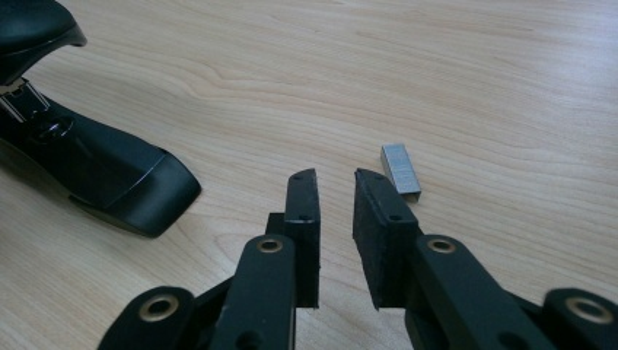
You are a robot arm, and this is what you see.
Prompt: Does the point at (591, 222) lie beyond 35 centimeters of the camera? Return JSON.
Response: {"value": false}

Prompt: Tell me the distance from the viewpoint to the point at (317, 234). Answer in centimeters. Return JSON.
Response: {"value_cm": 7.4}

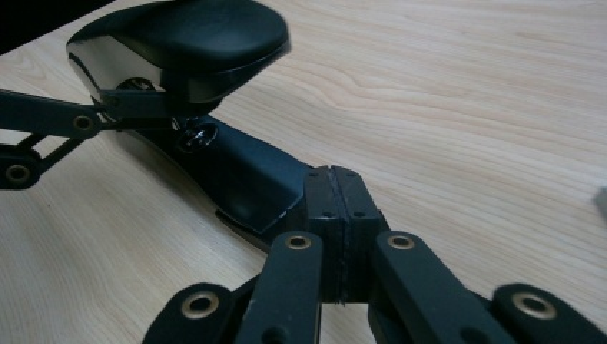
Prompt: Does the point at (139, 149) lie beyond 30 centimeters of the camera? Return JSON.
Response: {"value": false}

Prompt: Tell me the distance from the viewpoint to the point at (85, 225). Answer in centimeters. Return JSON.
Response: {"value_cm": 18.2}

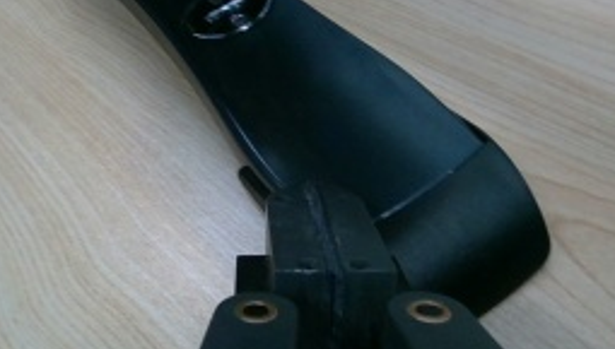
Prompt: Does the point at (437, 152) lie beyond 20 centimeters of the camera? Return JSON.
Response: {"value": false}

Prompt: Tell me the distance from the viewpoint to the point at (608, 311). Answer in centimeters. Return JSON.
Response: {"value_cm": 11.2}

